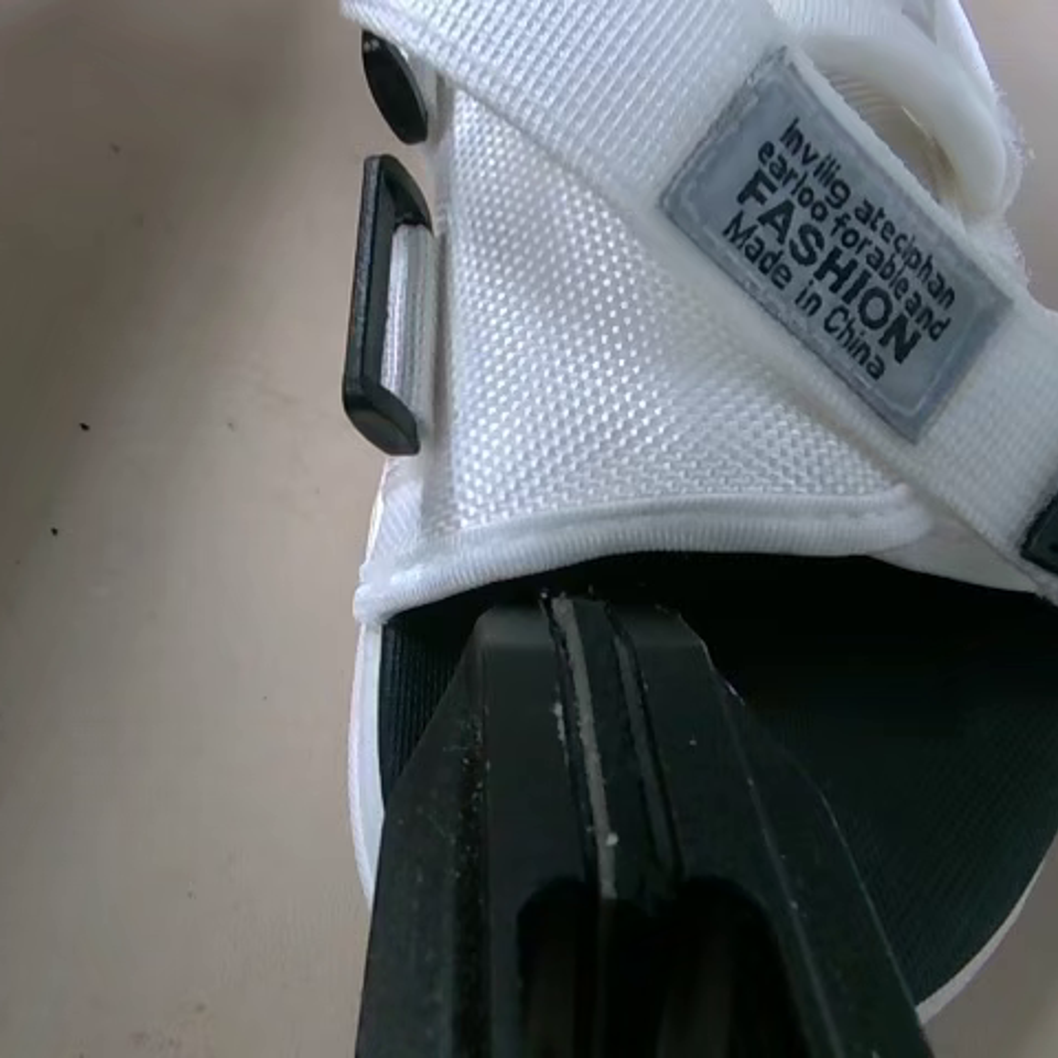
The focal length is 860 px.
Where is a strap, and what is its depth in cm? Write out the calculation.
Pixel: (684, 109)
Edges: (739, 329), (890, 154)
Apparent size = √((890 − 739)² + (329 − 154)²) = 231 px
Actual size ≈ 2.3 cm
Depth = focal length × actual size / apparent size = 860 × 2.3 / 231 = 8.6 cm
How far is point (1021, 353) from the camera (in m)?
0.091
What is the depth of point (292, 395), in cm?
17.0
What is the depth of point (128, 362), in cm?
17.3
